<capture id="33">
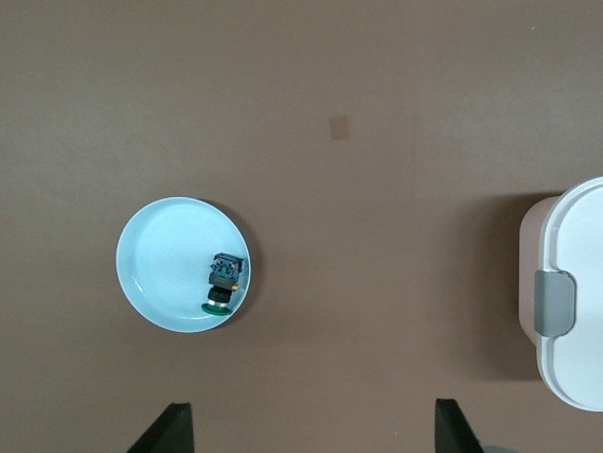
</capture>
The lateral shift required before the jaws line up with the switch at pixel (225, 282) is 14 cm to the left.
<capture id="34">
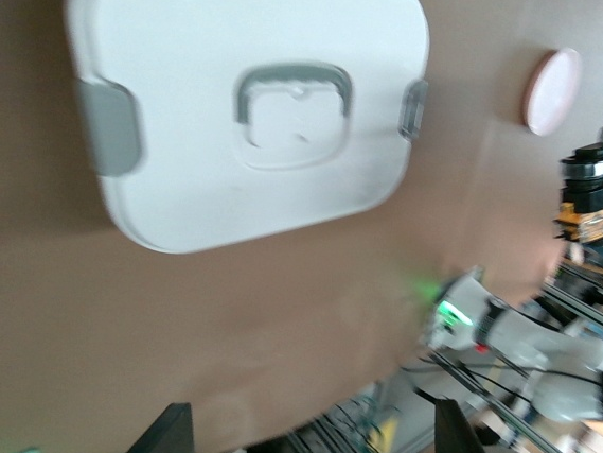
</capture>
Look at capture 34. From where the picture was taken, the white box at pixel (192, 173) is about 35 cm away.
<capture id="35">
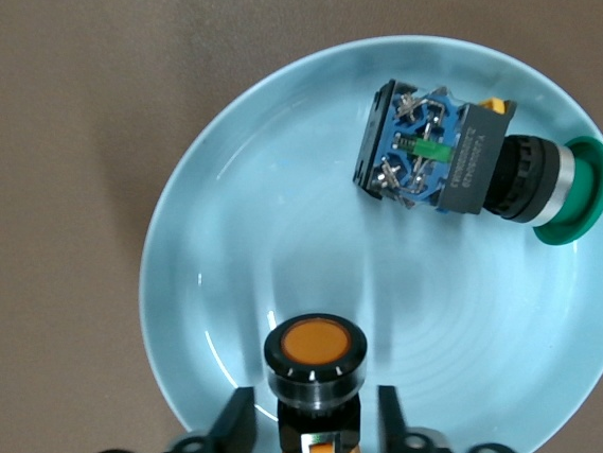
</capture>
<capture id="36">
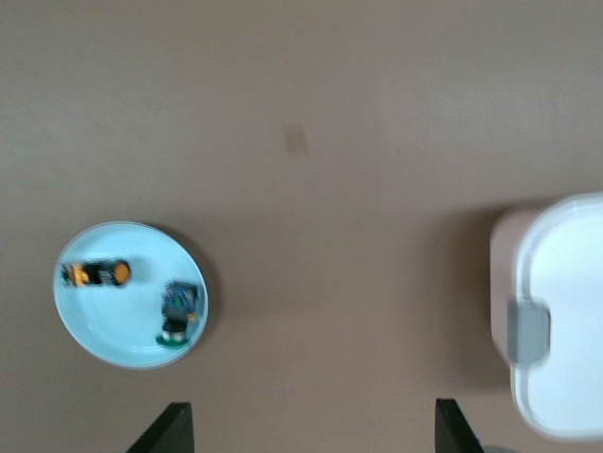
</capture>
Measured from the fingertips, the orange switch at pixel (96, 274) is 42 cm away.
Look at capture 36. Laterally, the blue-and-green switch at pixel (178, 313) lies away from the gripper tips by 19 cm to the left.
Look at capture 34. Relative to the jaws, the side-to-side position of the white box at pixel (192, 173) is 12 cm to the left.
